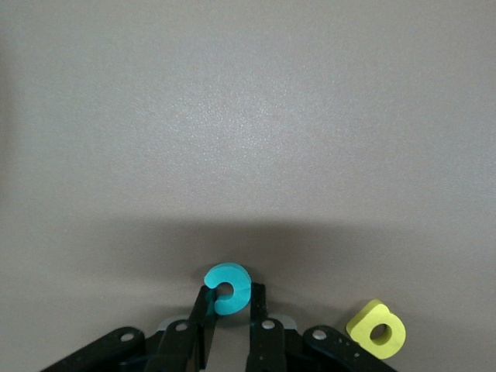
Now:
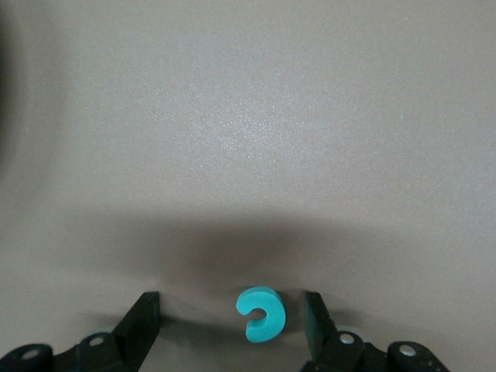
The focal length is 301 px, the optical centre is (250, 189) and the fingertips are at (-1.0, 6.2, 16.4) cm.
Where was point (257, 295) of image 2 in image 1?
[225, 270]
